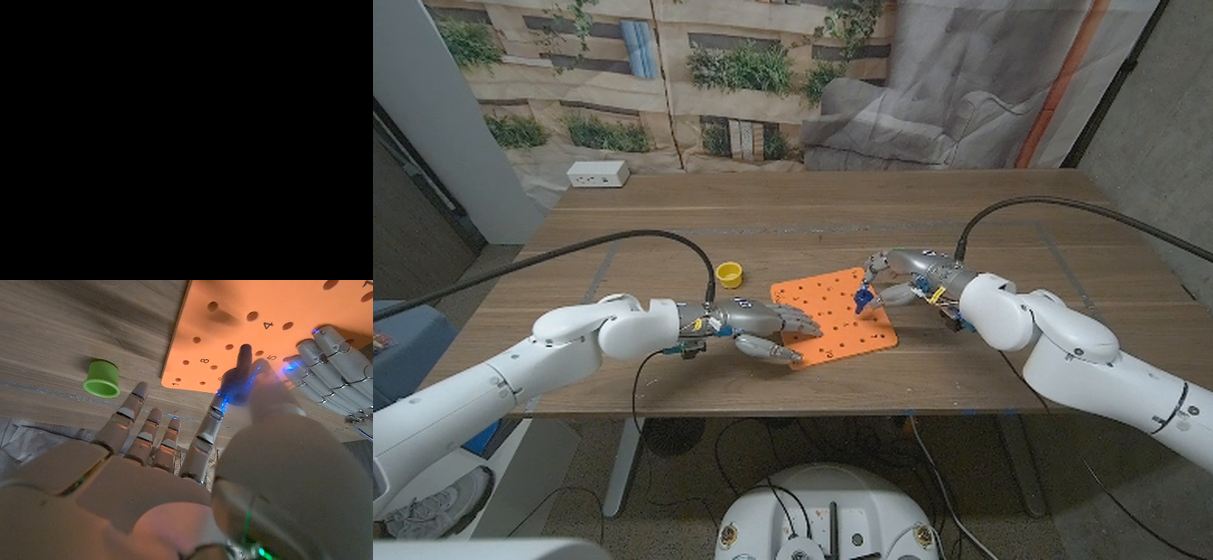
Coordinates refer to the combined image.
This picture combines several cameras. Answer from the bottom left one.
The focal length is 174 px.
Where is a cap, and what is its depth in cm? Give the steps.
Pixel: (101, 377)
Endpoints: (98, 396), (110, 361)
Size in pixels = sqrt((110 - 98)^2 + (396 - 361)^2) = 37 px
True size ≈ 5.3 cm
Distance from the camera = focal length * true size / size in pixels = 174 * 5.3 / 37 = 24.9 cm
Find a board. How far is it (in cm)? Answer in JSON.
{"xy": [326, 318], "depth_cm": 16.6}
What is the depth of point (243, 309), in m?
0.16
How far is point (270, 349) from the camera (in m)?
0.20
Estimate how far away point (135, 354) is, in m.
0.23
